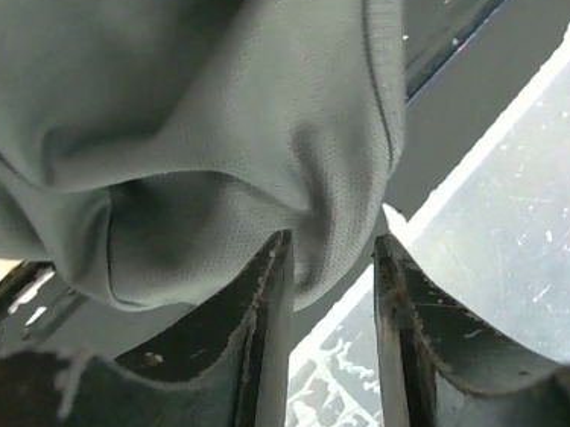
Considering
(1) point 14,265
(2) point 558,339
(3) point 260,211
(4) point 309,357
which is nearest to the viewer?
(3) point 260,211

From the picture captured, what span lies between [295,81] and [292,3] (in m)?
0.021

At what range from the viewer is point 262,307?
3.92 inches

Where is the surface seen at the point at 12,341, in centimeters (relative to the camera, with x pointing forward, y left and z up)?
(22.6, 9.8, -4.6)

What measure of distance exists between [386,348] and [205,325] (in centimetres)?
3.6

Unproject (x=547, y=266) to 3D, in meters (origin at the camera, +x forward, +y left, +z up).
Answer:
(0.391, -0.178, -0.036)

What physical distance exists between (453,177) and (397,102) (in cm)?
15.4

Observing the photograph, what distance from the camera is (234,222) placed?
0.579 ft

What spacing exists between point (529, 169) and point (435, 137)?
0.088m

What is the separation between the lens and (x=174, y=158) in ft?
0.524

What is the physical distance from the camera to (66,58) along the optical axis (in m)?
0.170

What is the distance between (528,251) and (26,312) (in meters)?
0.291

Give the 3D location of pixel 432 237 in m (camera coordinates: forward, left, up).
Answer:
(0.321, -0.081, -0.013)

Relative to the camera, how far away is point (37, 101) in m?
0.172

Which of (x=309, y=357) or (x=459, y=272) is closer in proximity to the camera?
(x=309, y=357)

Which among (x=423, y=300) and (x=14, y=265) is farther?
(x=14, y=265)

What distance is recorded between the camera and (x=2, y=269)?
217mm

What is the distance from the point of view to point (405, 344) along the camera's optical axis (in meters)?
0.084

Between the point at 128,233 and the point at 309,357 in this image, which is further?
the point at 309,357

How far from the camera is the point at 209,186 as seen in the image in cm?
17.7

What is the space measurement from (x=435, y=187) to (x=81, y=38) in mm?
201

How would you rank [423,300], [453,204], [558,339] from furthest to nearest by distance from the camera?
1. [558,339]
2. [453,204]
3. [423,300]

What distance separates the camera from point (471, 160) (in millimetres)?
320
